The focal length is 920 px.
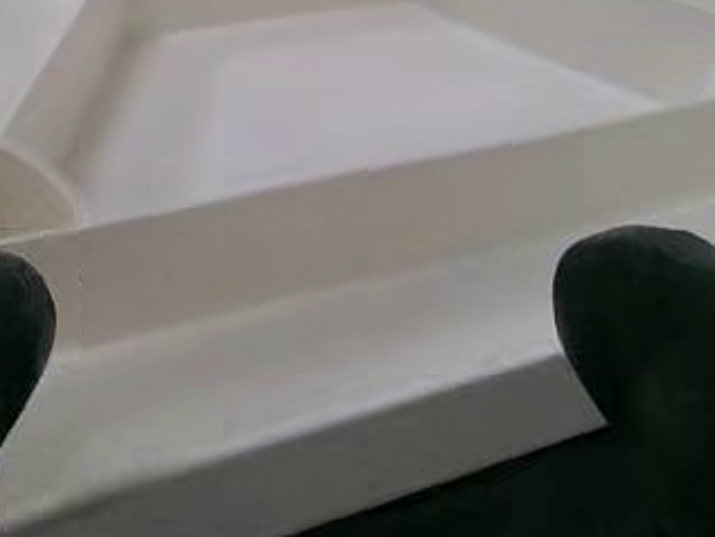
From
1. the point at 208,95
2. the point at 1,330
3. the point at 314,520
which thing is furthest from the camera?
the point at 208,95

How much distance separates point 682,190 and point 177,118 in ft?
0.351

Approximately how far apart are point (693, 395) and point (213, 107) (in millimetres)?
143

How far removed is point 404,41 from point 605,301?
0.161m

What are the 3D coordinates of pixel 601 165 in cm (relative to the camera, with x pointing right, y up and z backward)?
(4.6, 2.0, -18.2)

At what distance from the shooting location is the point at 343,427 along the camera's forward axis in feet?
0.410

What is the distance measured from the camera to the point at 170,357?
13.5cm

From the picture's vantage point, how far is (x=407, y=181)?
156 millimetres

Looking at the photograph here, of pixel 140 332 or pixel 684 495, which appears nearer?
pixel 684 495

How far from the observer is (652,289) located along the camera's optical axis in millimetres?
90

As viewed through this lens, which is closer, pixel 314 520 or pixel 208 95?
pixel 314 520

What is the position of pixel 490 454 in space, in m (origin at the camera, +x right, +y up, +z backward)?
(0.020, -0.028, -0.146)

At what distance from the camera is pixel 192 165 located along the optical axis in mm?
186

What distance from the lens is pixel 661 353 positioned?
0.087 metres

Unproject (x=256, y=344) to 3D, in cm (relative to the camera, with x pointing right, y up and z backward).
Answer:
(-1.6, -1.2, -14.2)

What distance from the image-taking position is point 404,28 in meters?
0.249

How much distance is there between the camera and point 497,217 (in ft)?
0.561

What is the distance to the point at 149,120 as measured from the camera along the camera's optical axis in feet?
0.639

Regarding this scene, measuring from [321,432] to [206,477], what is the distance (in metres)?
0.016

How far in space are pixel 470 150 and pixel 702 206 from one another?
65 millimetres

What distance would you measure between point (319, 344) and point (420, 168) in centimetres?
3.5

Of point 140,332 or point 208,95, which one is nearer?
point 140,332

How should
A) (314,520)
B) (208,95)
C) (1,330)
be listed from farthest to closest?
(208,95), (314,520), (1,330)
